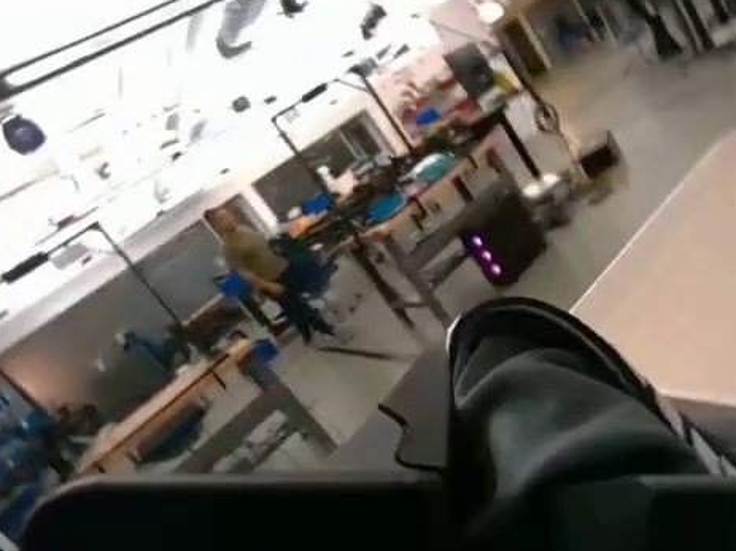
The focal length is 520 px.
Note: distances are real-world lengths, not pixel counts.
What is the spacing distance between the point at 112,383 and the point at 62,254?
106.1 cm

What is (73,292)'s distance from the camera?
386.3cm

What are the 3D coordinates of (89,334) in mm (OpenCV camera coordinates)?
(-1951, 417, 3825)

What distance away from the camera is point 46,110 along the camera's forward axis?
390.2 cm

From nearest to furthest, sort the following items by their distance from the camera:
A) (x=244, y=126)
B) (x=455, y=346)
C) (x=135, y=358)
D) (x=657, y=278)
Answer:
(x=455, y=346) < (x=657, y=278) < (x=135, y=358) < (x=244, y=126)

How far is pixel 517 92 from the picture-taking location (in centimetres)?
388.6

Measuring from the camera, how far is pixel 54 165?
3.954 m

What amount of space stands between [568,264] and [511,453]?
11.023 feet

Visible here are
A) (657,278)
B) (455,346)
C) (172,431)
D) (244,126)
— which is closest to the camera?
(455,346)

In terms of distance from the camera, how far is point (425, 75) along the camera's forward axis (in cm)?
454.4

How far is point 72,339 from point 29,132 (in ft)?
4.954

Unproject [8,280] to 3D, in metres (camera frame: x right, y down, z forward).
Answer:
(-2.440, 0.034, 3.752)

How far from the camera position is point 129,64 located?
4.090 metres

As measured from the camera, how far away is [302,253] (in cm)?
412.0

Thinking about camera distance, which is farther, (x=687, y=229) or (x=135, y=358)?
(x=135, y=358)

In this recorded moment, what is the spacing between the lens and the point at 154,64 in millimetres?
4155

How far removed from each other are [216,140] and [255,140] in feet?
0.980

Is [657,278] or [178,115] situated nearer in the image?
[657,278]

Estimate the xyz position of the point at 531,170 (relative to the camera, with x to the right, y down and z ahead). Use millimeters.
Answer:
(1289, -825, 3942)

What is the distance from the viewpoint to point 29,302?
12.341ft

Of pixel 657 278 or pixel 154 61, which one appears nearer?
pixel 657 278

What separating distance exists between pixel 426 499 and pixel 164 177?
14.786 feet

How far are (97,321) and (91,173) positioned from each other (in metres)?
1.104
